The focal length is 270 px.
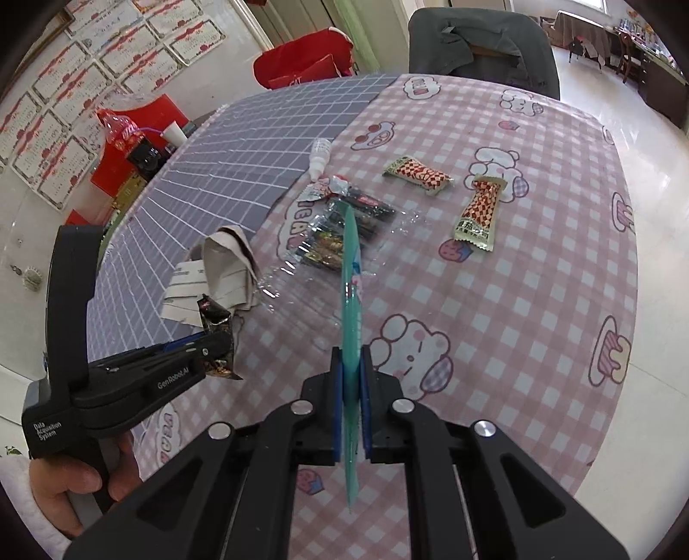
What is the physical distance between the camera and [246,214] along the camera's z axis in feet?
1.013

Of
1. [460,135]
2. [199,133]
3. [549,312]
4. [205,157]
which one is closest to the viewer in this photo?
[549,312]

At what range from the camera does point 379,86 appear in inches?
14.02

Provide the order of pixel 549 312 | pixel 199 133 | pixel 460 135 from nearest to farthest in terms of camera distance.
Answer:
pixel 549 312 < pixel 460 135 < pixel 199 133

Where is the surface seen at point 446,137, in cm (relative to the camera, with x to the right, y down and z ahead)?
(11.4, -17.3, 25.2)

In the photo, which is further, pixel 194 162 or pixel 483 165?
pixel 194 162

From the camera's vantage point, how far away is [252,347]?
0.739 feet

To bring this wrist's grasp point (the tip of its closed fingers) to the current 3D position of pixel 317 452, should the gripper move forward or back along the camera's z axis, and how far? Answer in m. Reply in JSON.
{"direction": "back", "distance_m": 0.068}

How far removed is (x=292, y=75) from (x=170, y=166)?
1.953 ft

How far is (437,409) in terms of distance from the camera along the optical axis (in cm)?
15.4

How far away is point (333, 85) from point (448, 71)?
0.608 metres

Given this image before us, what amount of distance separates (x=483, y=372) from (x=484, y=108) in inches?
12.73

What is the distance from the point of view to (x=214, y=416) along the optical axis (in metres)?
0.209

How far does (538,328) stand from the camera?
0.486 feet

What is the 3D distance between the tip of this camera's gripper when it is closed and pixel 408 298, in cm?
8.4

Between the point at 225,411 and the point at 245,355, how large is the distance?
58mm

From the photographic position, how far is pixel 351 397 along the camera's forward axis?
10.3 centimetres

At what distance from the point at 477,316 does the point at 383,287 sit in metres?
0.075

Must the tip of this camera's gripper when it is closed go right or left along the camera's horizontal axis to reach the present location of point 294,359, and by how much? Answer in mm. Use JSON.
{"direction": "left", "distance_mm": 43}

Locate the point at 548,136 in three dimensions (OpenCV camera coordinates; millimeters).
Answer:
(237, -179, 203)

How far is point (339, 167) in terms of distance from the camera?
0.287m

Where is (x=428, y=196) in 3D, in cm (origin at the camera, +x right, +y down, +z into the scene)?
(7.5, -8.5, 22.6)

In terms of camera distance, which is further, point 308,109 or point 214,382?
point 308,109

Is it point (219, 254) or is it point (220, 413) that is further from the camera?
point (219, 254)

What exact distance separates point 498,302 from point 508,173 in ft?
0.450

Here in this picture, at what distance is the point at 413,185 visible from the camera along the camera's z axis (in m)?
0.238

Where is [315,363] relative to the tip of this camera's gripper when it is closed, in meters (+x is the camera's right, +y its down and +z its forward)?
(-0.025, 0.021, 0.069)
